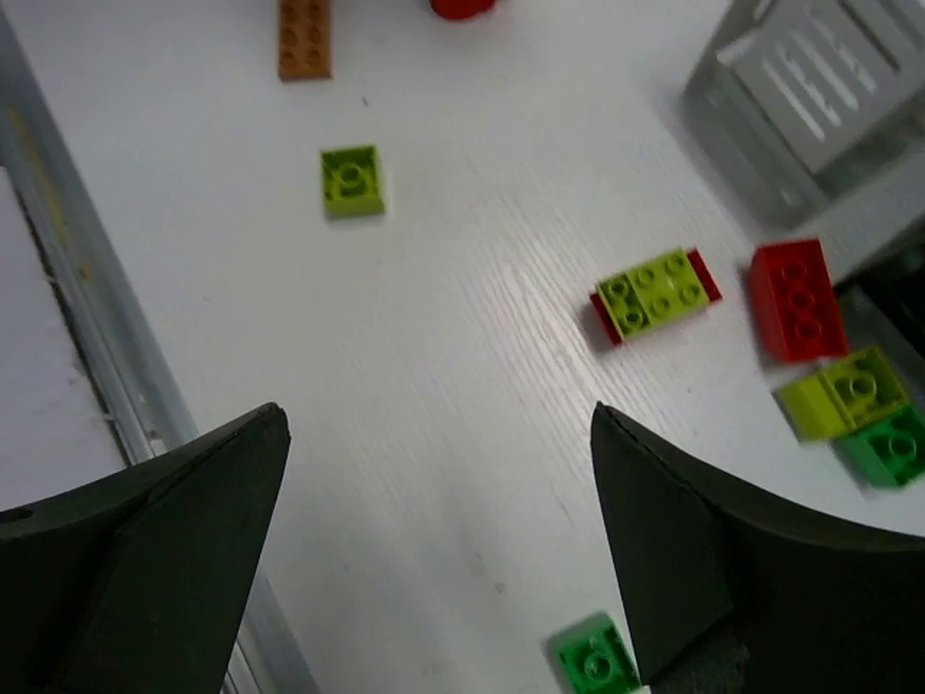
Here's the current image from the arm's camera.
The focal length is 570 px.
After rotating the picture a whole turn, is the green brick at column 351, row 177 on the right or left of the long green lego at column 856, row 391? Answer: left
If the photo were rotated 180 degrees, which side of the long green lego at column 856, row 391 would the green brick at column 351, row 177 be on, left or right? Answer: right
